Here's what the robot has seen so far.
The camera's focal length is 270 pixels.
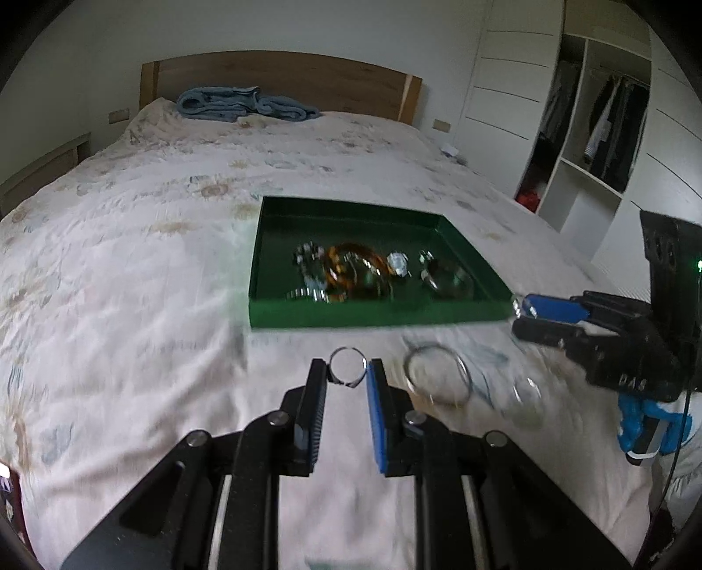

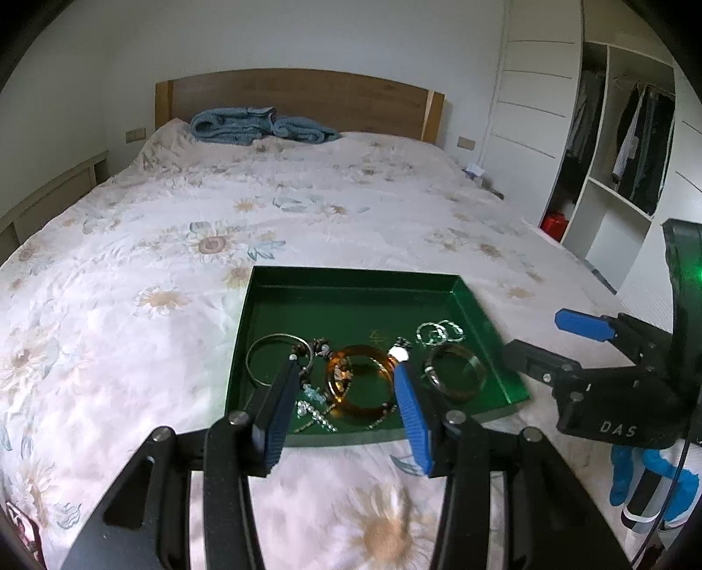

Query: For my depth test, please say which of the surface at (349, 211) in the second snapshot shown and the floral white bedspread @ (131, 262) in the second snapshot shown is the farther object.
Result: The surface at (349, 211) in the second snapshot shown is the more distant one.
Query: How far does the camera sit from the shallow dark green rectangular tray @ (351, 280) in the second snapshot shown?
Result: That's 14.3 in.
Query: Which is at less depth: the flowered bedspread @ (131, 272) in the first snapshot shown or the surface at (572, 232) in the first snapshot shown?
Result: The flowered bedspread @ (131, 272) in the first snapshot shown is closer to the camera.
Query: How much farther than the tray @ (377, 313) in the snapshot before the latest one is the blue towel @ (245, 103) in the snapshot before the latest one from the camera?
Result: Around 30.6 in, I think.
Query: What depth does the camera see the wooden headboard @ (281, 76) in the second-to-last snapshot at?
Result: 47.0 in.
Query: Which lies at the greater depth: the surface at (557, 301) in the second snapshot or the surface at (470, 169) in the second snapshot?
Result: The farther one is the surface at (470, 169) in the second snapshot.
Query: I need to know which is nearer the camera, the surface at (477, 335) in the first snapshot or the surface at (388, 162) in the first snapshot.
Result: The surface at (477, 335) in the first snapshot, I think.
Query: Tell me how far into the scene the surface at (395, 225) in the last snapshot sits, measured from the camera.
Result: That's 22.3 in.
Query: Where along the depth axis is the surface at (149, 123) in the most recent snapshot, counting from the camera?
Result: Around 43.7 in.
